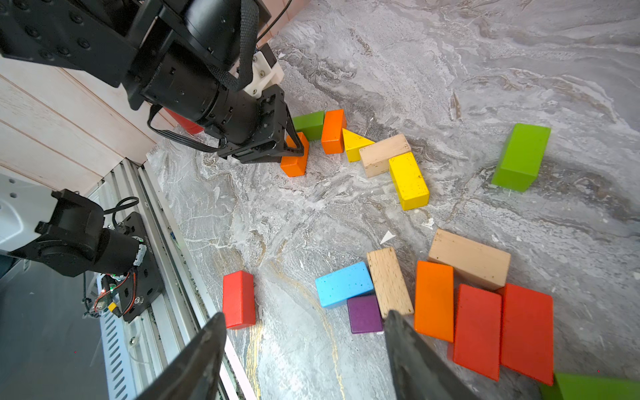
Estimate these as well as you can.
**Tell me if the spot at pixel <394, 292> is beyond 10 cm from the camera. Yes or no?**
yes

**Could you estimate how far the spot at pixel <376, 123> is from the camera?**
35.3 cm

**Which of the spot at pixel <108, 157> and the spot at pixel <336, 333> is at the front, depth-wise?**
the spot at pixel <336, 333>

**Of the spot at pixel <357, 387> and the spot at pixel <310, 52>, which sits deeper in the scene?**
the spot at pixel <310, 52>

**Using depth, how far is the spot at pixel <376, 123> from the spot at pixel <336, 333>?**
28.1 cm

**Guess how far the spot at pixel <148, 46> is from the lens.**
17.7 cm

